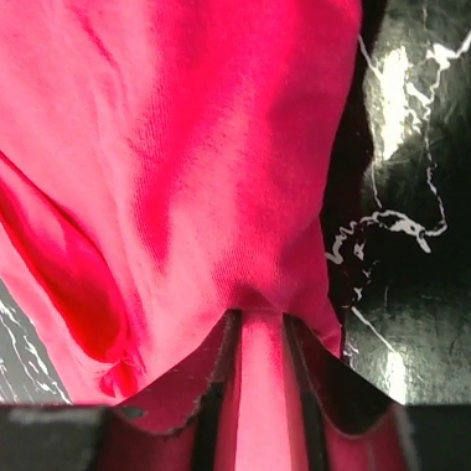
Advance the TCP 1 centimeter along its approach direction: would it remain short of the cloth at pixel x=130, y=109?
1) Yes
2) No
1
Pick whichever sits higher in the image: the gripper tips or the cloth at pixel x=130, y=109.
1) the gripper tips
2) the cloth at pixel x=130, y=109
2
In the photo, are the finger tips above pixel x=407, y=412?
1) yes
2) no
1
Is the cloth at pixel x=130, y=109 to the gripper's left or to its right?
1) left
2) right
1
